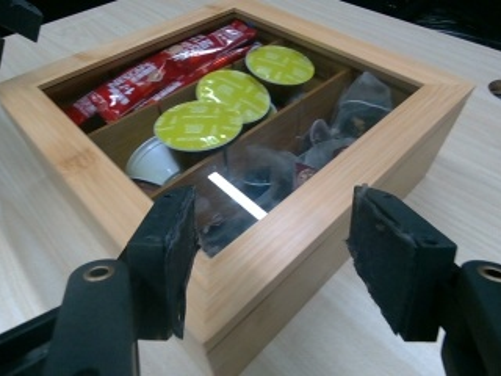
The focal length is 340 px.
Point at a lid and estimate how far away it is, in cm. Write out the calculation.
Position in the image: (199, 126)
Endpoints: (155, 126), (241, 126)
Size in the image = 241 - 155 = 86 px
True size ~ 5.3 cm
Depth = focal length * true size / size in the image = 340 * 5.3 / 86 = 21.0 cm
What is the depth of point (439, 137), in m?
0.229
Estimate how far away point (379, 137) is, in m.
0.187
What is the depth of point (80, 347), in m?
0.049
